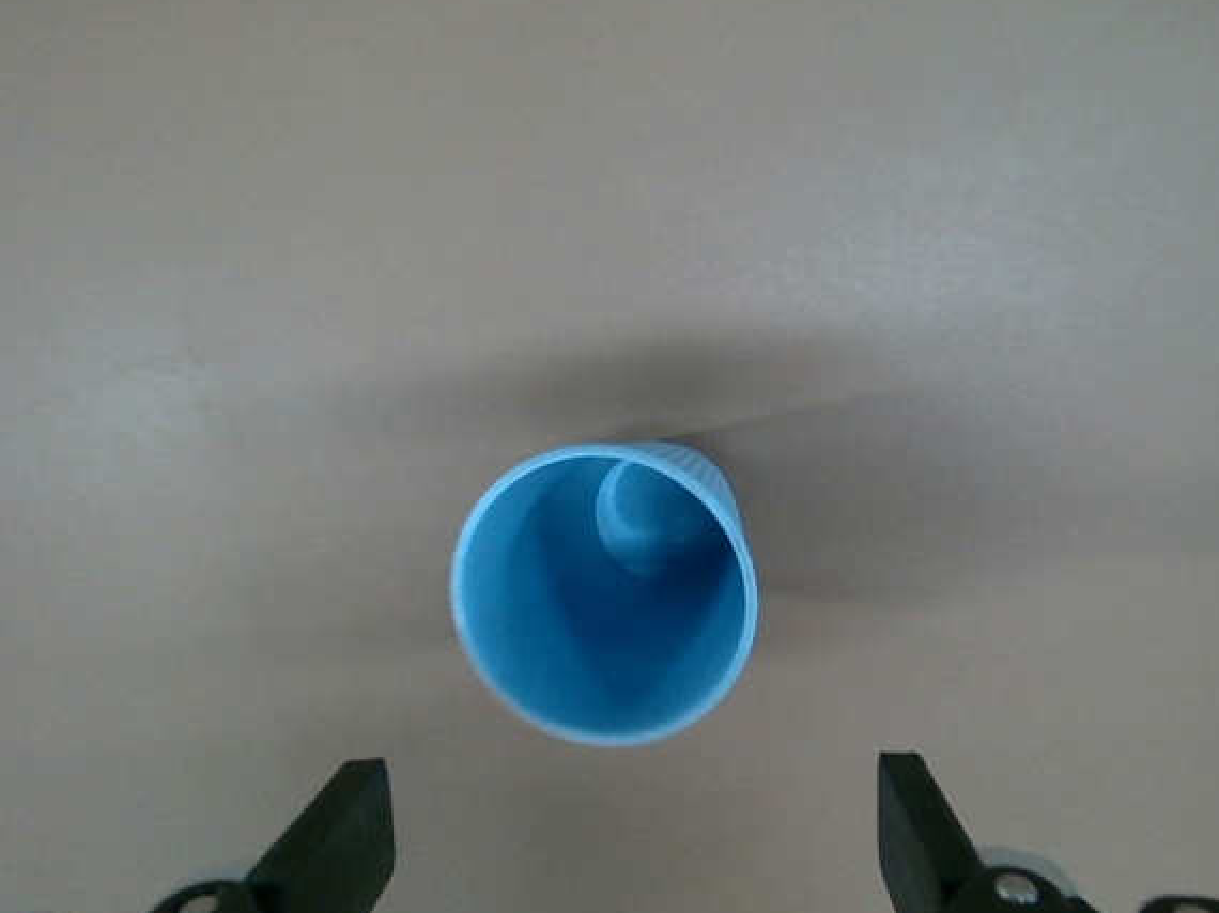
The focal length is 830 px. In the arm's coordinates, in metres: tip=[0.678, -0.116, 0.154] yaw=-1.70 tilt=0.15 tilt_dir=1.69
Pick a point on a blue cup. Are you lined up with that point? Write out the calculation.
Blue cup: pixel (606, 595)
Going straight down, the gripper lands at: (720, 555)
Error right in the image ≈ -0.041 m
Error up in the image ≈ -0.010 m
Image right, in the arm's axes = (cos(yaw), sin(yaw)) = (cos(-1.70), sin(-1.70)) = (-0.129, -0.992)
Image up, in the arm's axes = (-sin(yaw), cos(yaw)) = (0.992, -0.129)
Move = error right × image right + error up × image up = -0.041 × (-0.129, -0.992) + (-0.010) × (0.992, -0.129) = (-0.005, 0.042) m
New position = tip + move = (0.678, -0.116) + (-0.005, 0.042) = (0.673, -0.074) m
Length of the move = √((-0.005)² + 0.042²) = 0.042 m
Lined up (within 0.02 m)? 0.042 ≥ 0.02, so no
